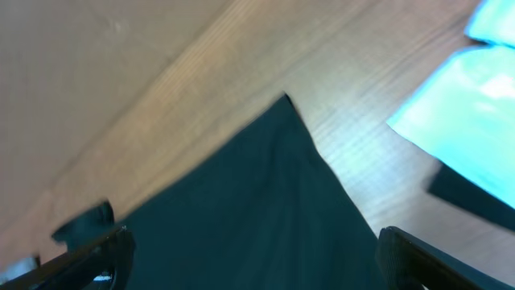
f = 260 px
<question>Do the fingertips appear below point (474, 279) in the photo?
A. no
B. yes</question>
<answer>A</answer>
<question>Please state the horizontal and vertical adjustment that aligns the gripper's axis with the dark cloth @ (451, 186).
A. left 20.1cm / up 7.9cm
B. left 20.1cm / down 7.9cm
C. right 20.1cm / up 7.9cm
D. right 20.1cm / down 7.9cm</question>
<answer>D</answer>
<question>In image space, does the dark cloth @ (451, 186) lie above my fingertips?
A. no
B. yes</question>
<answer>B</answer>
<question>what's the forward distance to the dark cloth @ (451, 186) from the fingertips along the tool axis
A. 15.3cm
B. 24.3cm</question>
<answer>A</answer>
